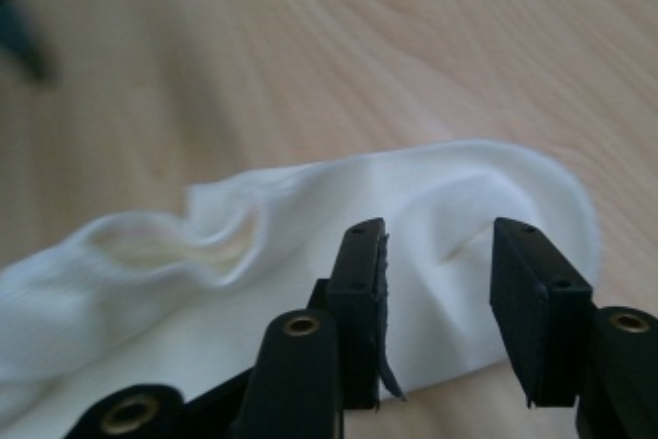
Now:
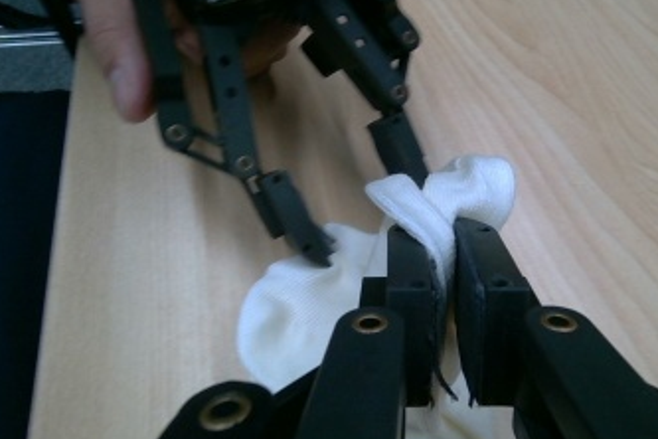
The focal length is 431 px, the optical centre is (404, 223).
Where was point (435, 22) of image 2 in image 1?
[282, 0]
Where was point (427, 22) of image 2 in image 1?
[273, 2]
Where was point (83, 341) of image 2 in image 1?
out of view
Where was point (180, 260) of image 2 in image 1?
out of view
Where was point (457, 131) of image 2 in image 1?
[311, 144]
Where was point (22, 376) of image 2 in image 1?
out of view
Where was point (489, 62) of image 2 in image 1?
[353, 41]
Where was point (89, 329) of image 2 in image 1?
out of view
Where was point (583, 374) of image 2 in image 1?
on the gripper
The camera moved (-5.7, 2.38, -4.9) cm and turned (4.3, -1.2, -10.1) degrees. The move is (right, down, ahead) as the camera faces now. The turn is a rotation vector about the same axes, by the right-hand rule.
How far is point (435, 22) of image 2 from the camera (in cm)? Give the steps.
Match in image 1: (282, 0)
Lens distortion: small
With the camera's turn undone = (282, 0) rotated by (-4.3, 1.2, 10.1) degrees = (332, 24)
Shift in x = 332 - 435 = -103 px
Pixels from centre = 332 - 404 = -72 px
Depth = (focal length * move right - pixels from centre * move ahead) / shift = (431 * (-5.7) - (-72) * (-4.9)) / (-103) = (-2456.7 - 352.8) / (-103) = -2809.5 / (-103) = 27.3 cm
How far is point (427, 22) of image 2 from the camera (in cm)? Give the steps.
Match in image 1: (273, 2)
Lens distortion: small
With the camera's turn undone = (273, 2) rotated by (-4.3, 1.2, 10.1) degrees = (324, 25)
Shift in x = 324 - 427 = -103 px
Pixels from centre = 324 - 404 = -80 px
Depth = (focal length * move right - pixels from centre * move ahead) / shift = (431 * (-5.7) - (-80) * (-4.9)) / (-103) = (-2456.7 - 392) / (-103) = -2848.7 / (-103) = 27.7 cm
